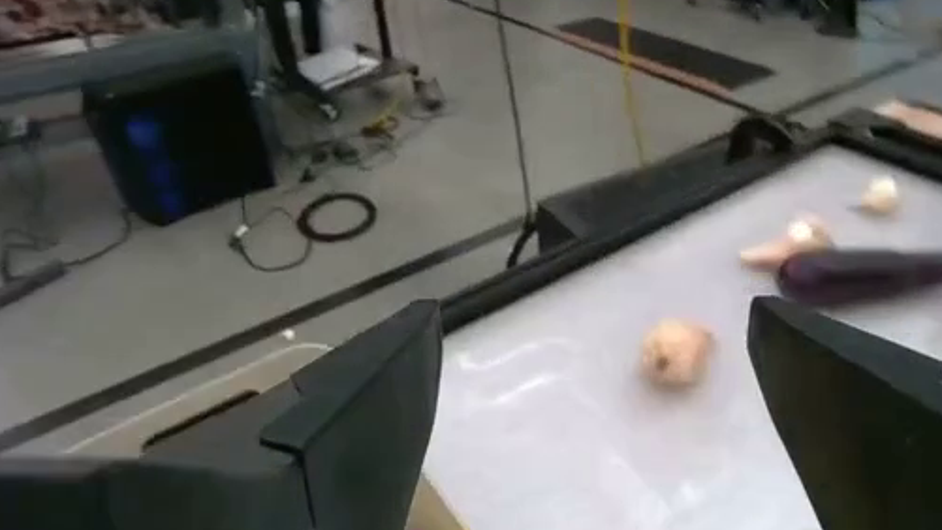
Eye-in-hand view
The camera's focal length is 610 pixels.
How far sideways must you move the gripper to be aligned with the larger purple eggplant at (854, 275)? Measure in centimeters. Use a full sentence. The lateral offset of the larger purple eggplant at (854, 275) from the gripper fingertips is 22.3 centimeters to the right.
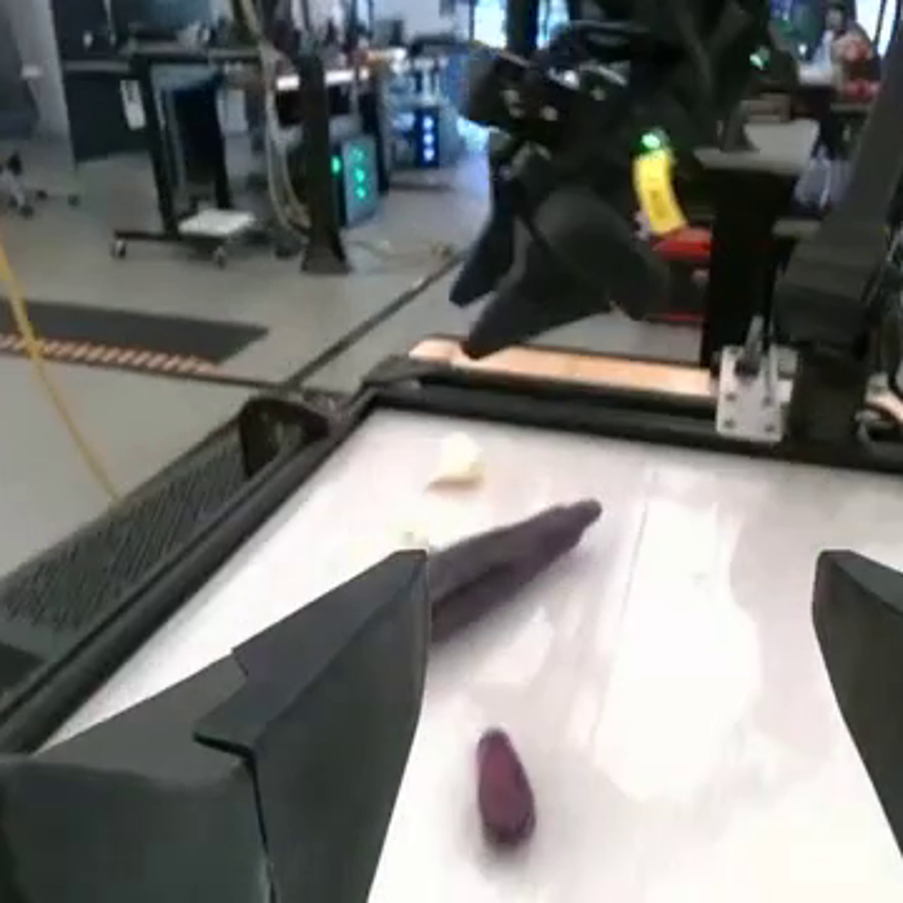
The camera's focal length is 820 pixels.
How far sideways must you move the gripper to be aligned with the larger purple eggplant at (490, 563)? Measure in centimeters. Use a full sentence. The lateral offset of the larger purple eggplant at (490, 563) from the gripper fingertips is 4.7 centimeters to the left.
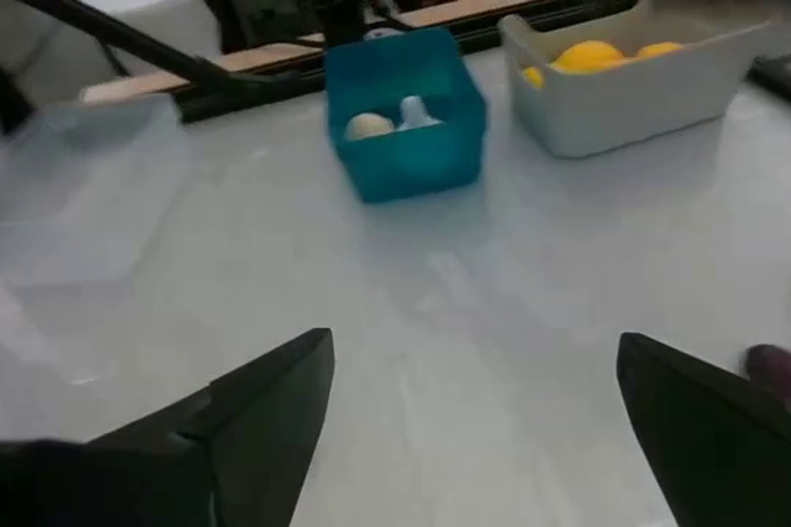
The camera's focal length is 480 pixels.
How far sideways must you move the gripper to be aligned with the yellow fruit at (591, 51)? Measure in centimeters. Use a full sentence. The lateral offset of the yellow fruit at (591, 51) from the gripper fingertips is 13.6 centimeters to the right.
